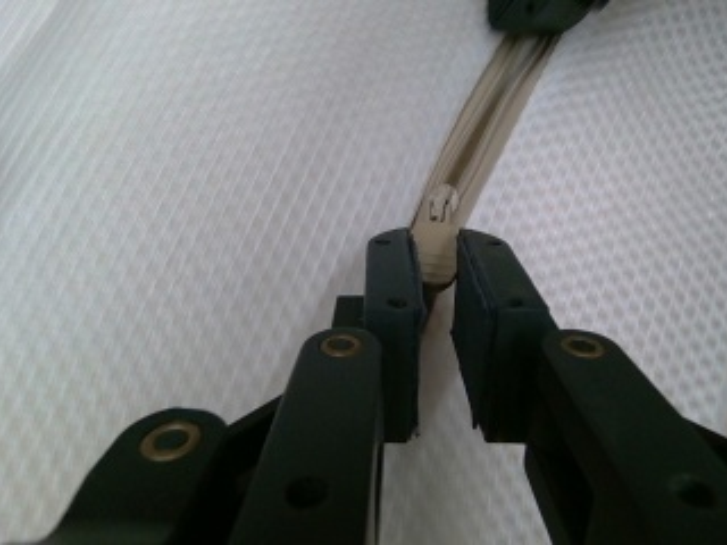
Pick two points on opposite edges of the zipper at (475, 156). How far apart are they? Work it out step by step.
Actual span: about 1.3 cm
Edges: (446, 143), (494, 164)
Span in pixels = sqrt((494 - 446)^2 + (164 - 143)^2) = 52 px
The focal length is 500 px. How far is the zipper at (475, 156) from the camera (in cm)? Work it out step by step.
Distance = focal length * actual span / span in pixels = 500 * 1.3 / 52 = 12.5 cm
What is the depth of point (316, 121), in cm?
12.6
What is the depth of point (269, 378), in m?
0.111
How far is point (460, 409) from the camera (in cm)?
11.1
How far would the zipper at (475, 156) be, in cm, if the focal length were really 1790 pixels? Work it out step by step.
Distance = focal length * actual span / span in pixels = 1790 * 1.3 / 52 = 44.8 cm
